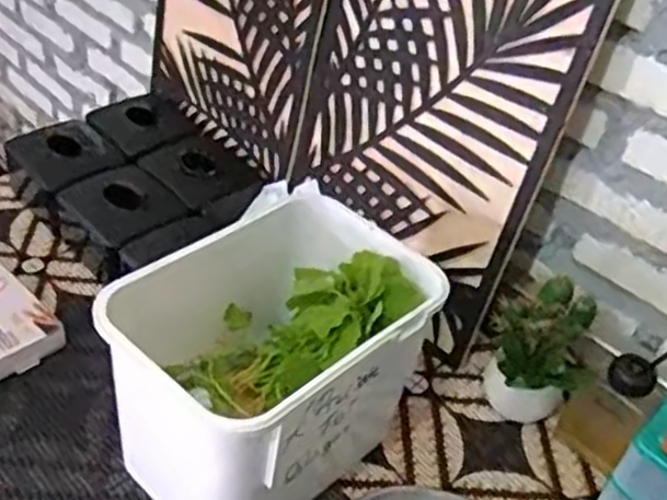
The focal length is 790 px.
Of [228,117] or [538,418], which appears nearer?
[538,418]

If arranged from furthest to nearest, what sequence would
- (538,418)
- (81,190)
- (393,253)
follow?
(81,190)
(538,418)
(393,253)

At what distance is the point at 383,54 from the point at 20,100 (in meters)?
1.14

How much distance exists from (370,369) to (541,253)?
0.964 ft

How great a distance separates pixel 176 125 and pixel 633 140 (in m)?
0.62

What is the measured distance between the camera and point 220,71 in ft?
3.36

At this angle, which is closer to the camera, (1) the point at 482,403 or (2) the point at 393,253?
(2) the point at 393,253

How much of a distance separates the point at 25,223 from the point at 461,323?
56.6 centimetres

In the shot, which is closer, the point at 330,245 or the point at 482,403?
the point at 330,245

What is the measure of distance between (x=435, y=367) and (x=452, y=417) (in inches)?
2.62

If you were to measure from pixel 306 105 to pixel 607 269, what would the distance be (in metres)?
0.38

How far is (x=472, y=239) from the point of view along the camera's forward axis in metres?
0.83

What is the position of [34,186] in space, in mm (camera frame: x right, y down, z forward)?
(-396, -84, 1026)

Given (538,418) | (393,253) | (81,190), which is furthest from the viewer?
(81,190)

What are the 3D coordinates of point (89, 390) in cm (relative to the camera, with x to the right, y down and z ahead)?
(-25.3, 14.5, 80.5)

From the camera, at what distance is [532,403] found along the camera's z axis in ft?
2.78

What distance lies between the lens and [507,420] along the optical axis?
855 millimetres

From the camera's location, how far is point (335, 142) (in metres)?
0.92

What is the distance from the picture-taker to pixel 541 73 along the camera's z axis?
734mm

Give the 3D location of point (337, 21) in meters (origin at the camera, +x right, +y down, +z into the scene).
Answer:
(0.004, -0.252, 0.869)

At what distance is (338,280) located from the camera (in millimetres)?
754

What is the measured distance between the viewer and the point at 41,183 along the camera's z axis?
1.02 meters

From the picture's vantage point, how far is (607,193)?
2.584 ft
